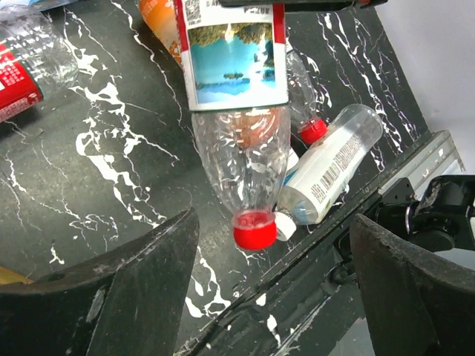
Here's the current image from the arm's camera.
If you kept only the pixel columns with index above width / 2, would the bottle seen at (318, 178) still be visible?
Yes

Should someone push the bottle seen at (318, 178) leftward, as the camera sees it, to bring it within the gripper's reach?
Yes

